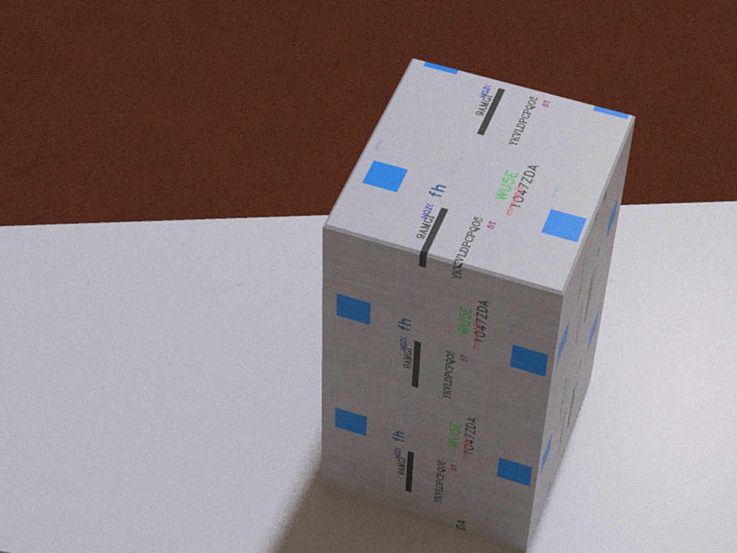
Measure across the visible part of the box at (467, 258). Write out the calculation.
True size ≈ 14.0 cm
Edges: (402, 511), (513, 85)
Size in the image = √((513 − 402)² + (511 − 85)²) = 440 px
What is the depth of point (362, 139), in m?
1.648
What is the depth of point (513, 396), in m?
0.544
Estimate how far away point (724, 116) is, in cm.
167.7
